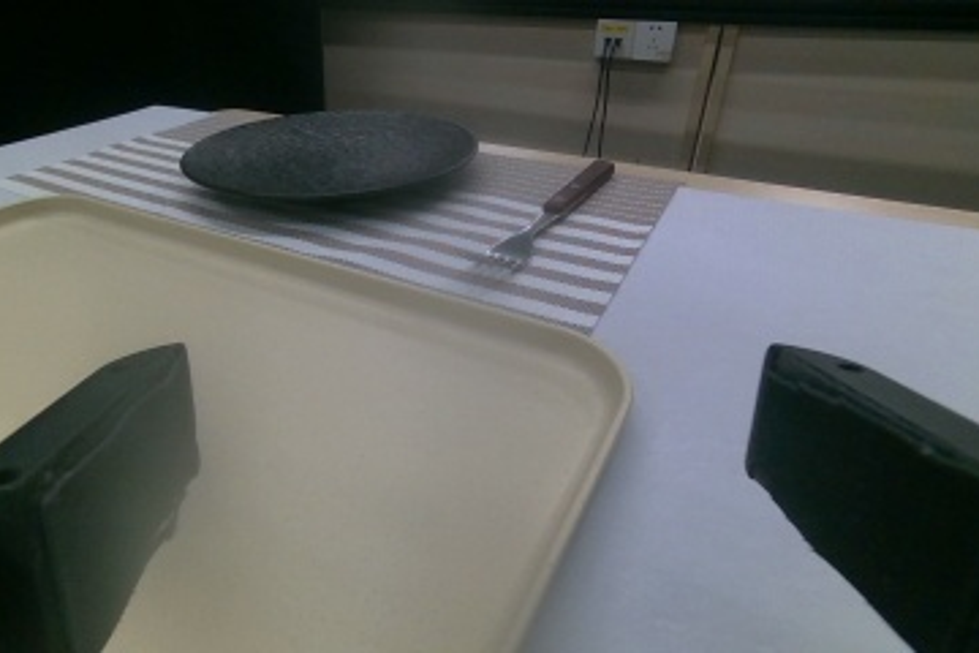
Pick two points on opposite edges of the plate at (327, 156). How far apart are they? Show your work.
Physical size ≈ 20.1 cm
Opposite edges: (183, 156), (471, 156)
Size in pixels = 471 - 183 = 288 px
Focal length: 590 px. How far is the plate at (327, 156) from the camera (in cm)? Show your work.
Depth = focal length · physical size / size in pixels = 590 · 20.1 / 288 = 41.2 cm
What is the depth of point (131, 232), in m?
0.345
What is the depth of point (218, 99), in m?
1.122
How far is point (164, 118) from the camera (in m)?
0.591
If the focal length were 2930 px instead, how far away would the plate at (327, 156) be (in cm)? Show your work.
Depth = focal length · physical size / size in pixels = 2930 · 20.1 / 288 = 204.5 cm
